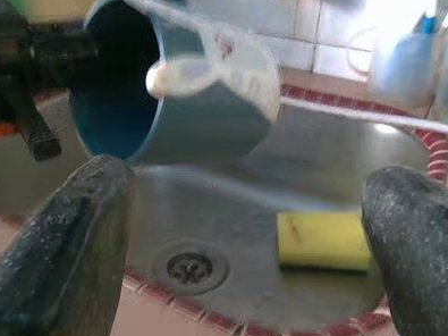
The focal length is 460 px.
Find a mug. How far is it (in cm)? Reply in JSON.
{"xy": [183, 89], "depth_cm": 18.4}
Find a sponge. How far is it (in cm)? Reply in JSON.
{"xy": [321, 240], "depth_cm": 50.3}
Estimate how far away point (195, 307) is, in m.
0.24
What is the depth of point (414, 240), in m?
0.07
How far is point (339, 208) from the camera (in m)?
0.54
